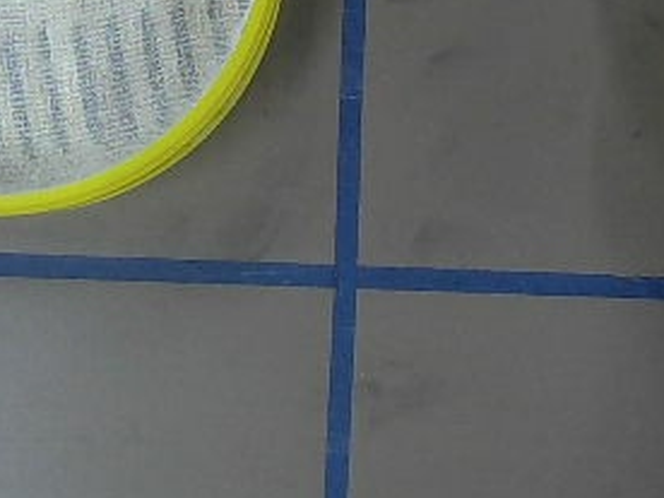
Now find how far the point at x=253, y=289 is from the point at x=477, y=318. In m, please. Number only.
0.096
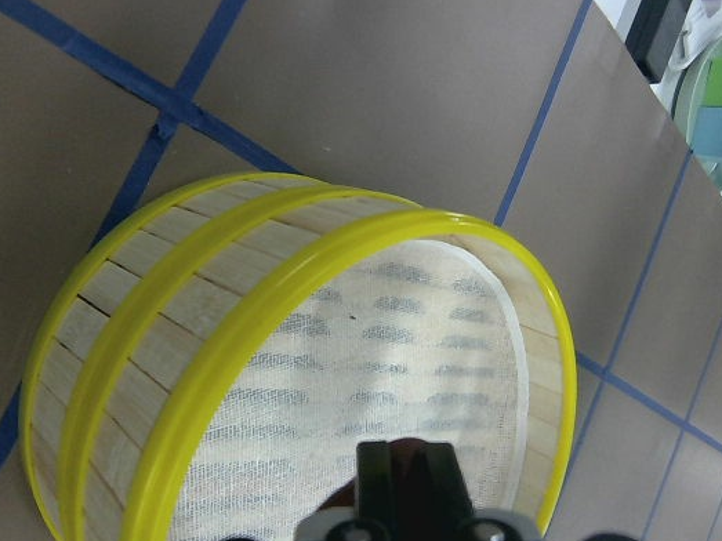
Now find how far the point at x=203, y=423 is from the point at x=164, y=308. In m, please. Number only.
0.049
